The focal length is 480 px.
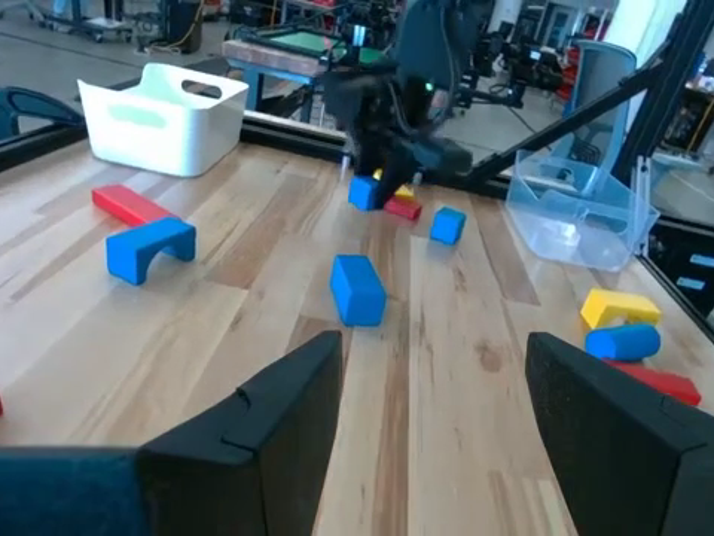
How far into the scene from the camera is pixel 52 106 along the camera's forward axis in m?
0.583

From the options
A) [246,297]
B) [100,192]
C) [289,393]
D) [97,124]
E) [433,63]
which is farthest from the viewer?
[97,124]

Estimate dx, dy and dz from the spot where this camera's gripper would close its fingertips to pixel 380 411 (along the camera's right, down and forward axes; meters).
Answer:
(-0.004, 0.071, 0.197)

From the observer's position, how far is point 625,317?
1.412 ft

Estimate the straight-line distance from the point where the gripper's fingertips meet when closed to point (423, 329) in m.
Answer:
0.286

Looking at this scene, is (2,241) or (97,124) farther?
(97,124)

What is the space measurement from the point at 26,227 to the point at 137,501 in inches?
18.16

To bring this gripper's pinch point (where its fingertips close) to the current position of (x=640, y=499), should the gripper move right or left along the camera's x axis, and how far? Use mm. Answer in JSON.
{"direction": "right", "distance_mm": 21}

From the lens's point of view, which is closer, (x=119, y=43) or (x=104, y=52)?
(x=104, y=52)

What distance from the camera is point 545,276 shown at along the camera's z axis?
519 mm

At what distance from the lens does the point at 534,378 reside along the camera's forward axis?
9.9cm

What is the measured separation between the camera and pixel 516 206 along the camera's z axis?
2.085ft

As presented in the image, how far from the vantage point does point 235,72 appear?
1.730 meters

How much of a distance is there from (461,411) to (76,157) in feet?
1.649

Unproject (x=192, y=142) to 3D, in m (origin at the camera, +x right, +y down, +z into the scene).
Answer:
(-0.180, -0.139, 0.550)

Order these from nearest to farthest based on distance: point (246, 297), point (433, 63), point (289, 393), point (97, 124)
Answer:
point (289, 393), point (246, 297), point (433, 63), point (97, 124)

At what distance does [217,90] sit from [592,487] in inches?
28.73

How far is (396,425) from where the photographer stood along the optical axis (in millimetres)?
297

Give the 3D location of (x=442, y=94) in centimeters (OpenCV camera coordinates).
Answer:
(7.8, -15.7, 43.3)

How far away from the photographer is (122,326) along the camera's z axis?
1.096 ft

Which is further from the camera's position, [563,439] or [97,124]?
[97,124]

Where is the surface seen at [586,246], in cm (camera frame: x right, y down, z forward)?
(27.3, -2.6, 54.9)

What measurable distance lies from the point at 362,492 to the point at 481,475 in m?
0.073

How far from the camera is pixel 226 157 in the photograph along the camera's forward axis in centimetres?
65.4

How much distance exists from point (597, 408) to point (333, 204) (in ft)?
1.719

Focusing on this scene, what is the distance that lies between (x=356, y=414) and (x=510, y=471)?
0.099 meters

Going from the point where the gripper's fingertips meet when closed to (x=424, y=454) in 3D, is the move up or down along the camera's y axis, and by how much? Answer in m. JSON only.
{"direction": "down", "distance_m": 0.090}
